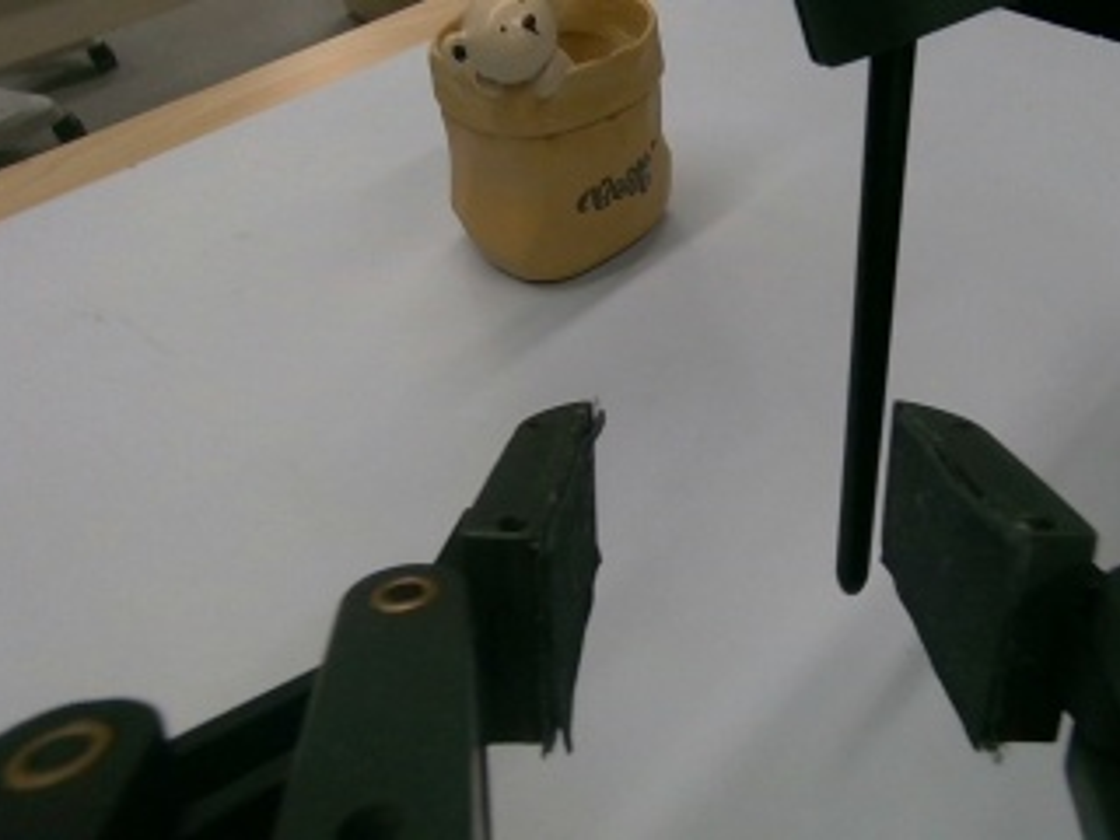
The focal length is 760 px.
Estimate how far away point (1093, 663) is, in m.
0.070
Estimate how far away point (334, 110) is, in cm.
38.0
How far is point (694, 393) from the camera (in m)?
0.249
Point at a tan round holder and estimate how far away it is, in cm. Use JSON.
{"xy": [558, 162], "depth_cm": 24.9}
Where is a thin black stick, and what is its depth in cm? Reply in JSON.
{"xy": [890, 99], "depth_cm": 8.0}
